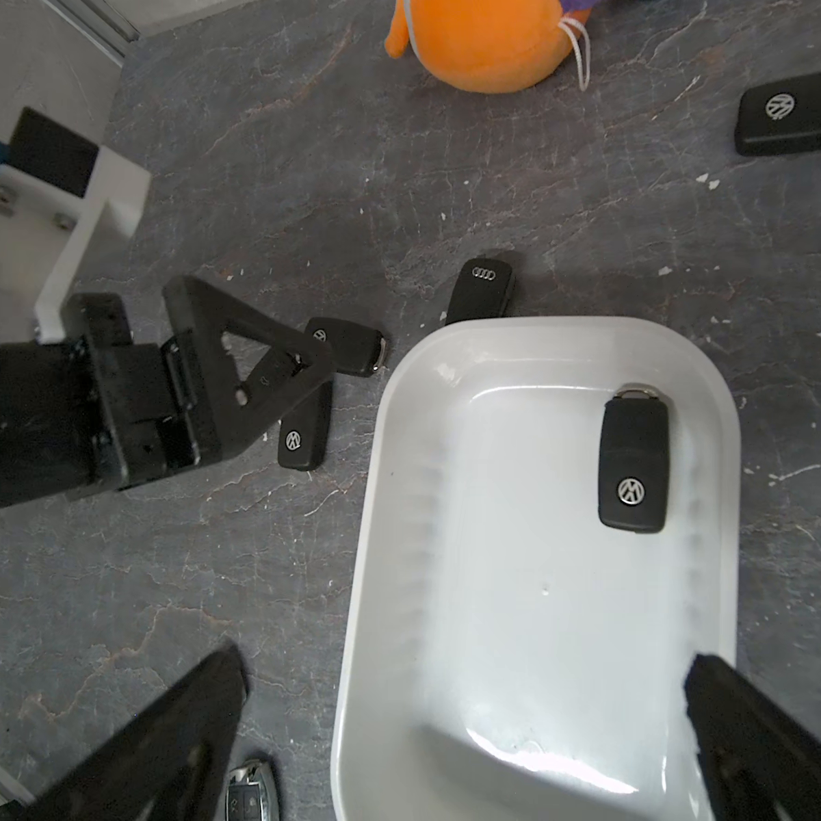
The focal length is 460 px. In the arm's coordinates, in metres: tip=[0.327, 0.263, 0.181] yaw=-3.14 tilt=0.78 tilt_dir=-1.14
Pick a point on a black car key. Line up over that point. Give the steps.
Black car key: at (633, 437)
Spot straight below the gripper: (589, 586)
Gap right in the image ≈ 0.027 m
Gap up in the image ≈ 0.069 m
Image right, in the arm's axes = (cos(yaw), sin(yaw)) = (cos(-3.14), sin(-3.14)) = (-1.000, -0.002)
Image up, in the arm's axes = (-sin(yaw), cos(yaw)) = (0.002, -1.000)
Move = gap right × image right + gap up × image up = 0.027 × (-1.000, -0.002) + 0.069 × (0.002, -1.000) = (-0.027, -0.069) m
New position = tip + move = (0.327, 0.263) + (-0.027, -0.069) = (0.300, 0.194) m
Length of the move = √((-0.027)² + (-0.069)²) = 0.074 m
Lined up before moving (within 0.02 m)? 0.074 ≥ 0.02, so no
